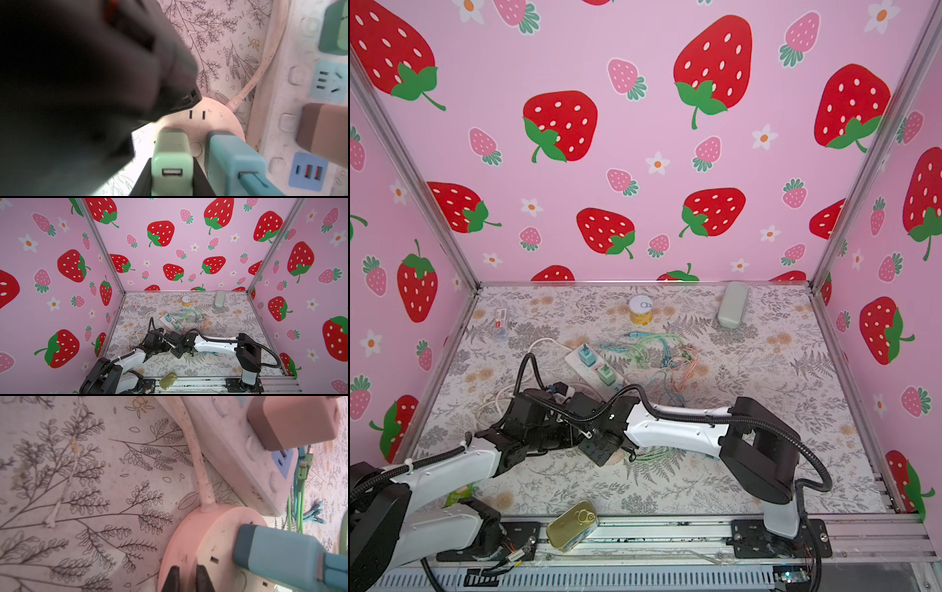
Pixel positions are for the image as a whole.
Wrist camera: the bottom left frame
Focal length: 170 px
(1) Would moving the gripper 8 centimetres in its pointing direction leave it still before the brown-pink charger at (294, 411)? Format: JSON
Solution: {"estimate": false}
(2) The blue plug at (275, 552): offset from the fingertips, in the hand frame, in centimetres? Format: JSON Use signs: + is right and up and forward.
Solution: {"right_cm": 4.9, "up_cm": 0.9, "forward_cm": 0.6}
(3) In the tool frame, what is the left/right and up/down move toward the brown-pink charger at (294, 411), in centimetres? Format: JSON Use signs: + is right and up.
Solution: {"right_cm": 6.7, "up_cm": 7.2}
